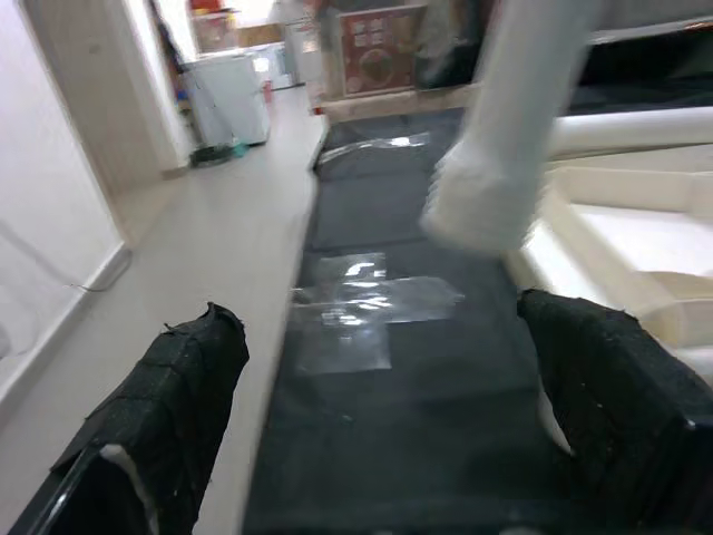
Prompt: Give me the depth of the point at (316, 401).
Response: 10.7 inches

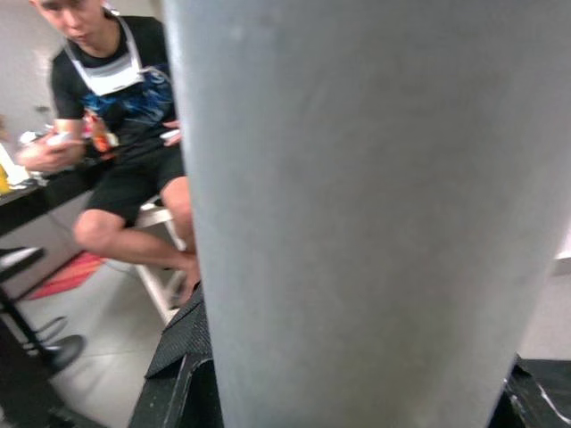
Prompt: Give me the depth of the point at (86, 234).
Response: 41.2 inches

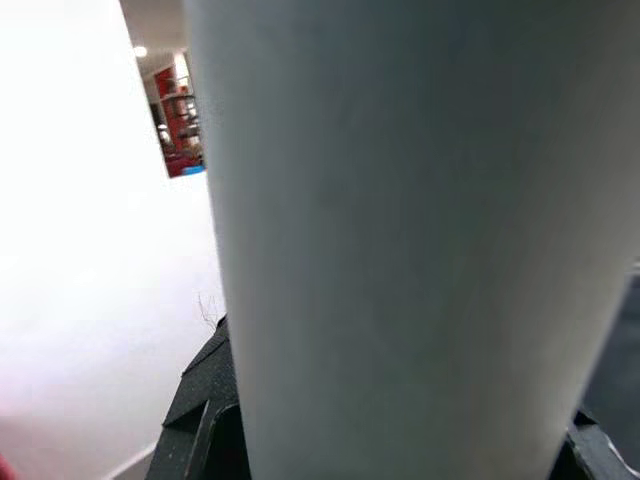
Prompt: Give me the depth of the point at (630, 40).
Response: 1.5 inches

